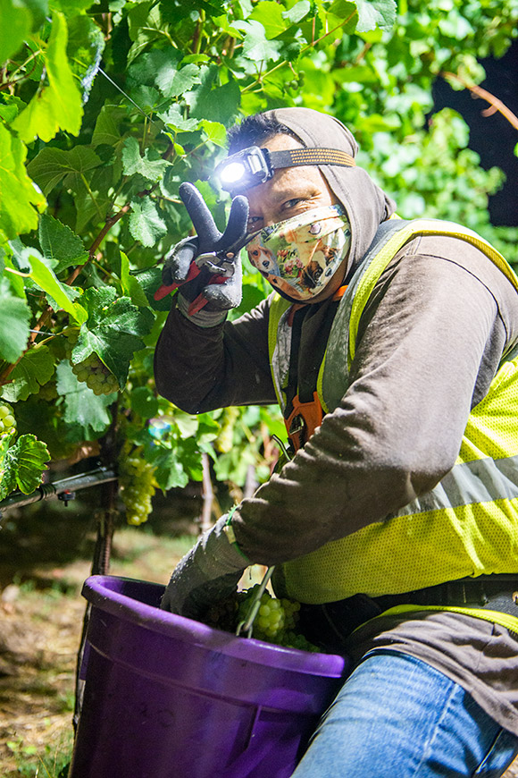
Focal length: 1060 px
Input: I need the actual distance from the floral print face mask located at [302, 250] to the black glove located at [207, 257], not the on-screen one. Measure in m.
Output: 0.15 metres
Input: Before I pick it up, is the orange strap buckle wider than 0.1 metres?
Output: no
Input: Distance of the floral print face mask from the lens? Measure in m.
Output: 1.63 metres
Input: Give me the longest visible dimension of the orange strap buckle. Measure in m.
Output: 0.09 metres
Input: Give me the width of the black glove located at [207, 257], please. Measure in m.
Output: 0.11 metres
